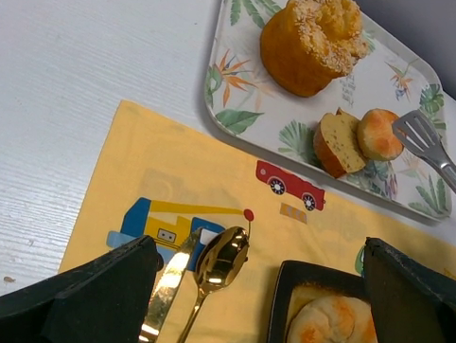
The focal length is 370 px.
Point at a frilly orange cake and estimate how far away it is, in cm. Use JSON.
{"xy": [313, 44], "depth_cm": 39.9}
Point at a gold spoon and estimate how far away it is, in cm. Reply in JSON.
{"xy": [223, 257], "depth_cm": 33.8}
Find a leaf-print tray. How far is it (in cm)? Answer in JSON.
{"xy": [251, 107], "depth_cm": 42.9}
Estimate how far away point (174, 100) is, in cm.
37.8
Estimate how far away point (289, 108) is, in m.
0.462
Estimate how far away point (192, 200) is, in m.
0.362
